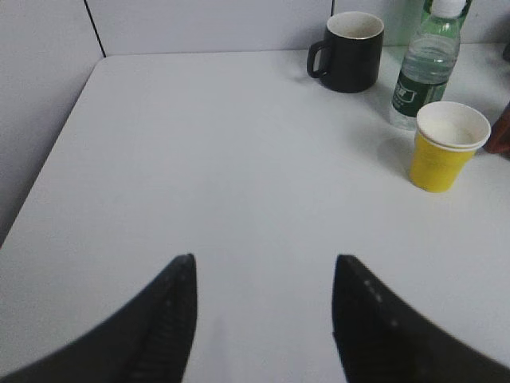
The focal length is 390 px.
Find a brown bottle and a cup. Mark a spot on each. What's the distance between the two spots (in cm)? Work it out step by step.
Brown bottle: pixel (498, 144), depth ≈ 47.2 cm
Cup: pixel (349, 48), depth ≈ 54.1 cm
Offset across the image ≈ 21.2 cm
Depth offset = 54.1 - 47.2 = 6.9 cm
Straight-line distance = √(offset across the image² + depth offset²) = √(21.2² + 6.9²) = 22.3 cm
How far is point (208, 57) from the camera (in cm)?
67.3
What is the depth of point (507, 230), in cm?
41.1
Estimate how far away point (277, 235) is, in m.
0.415
